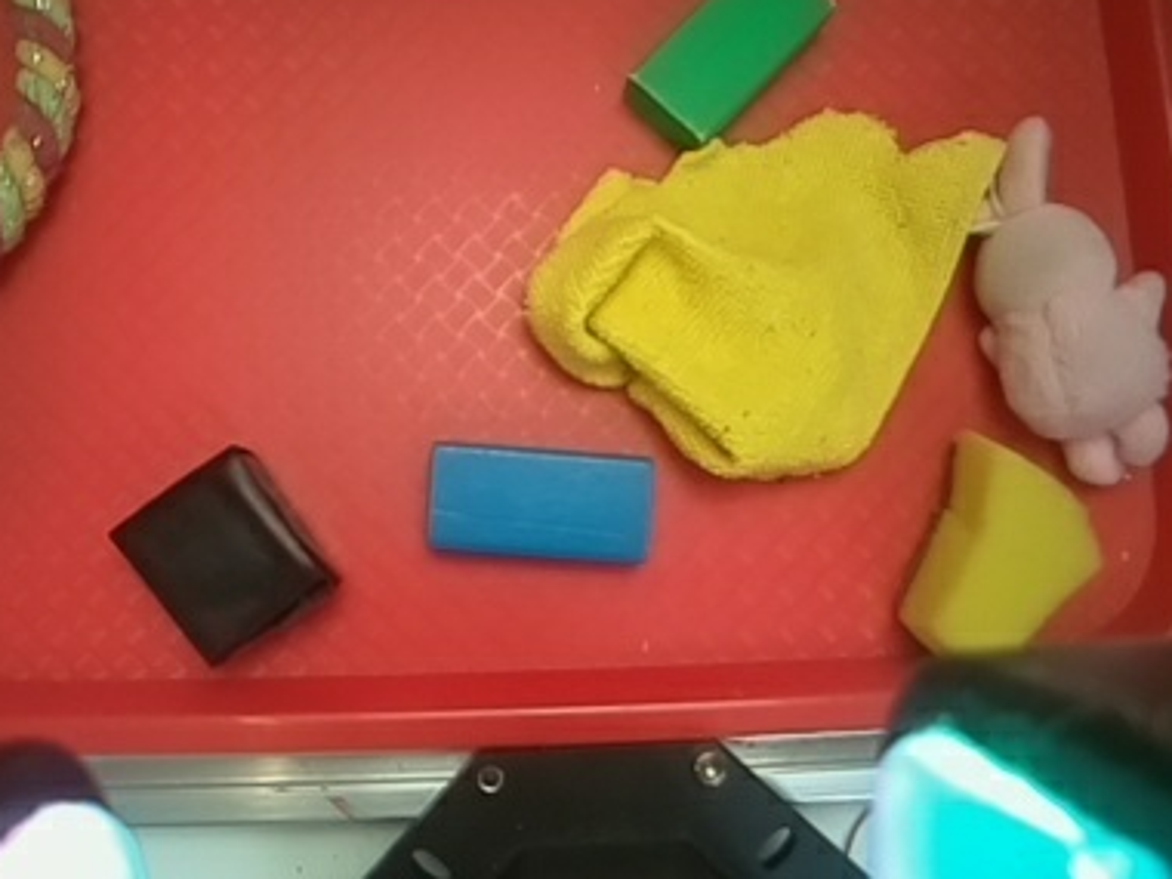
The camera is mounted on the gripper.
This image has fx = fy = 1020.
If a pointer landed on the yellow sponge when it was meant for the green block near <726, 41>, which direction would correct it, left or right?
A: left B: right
A
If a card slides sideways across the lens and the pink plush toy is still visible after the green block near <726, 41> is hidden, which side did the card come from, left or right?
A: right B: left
B
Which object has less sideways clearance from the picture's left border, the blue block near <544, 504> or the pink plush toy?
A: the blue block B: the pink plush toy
A
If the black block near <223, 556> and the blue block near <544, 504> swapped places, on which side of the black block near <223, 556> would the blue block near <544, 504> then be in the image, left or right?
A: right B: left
B
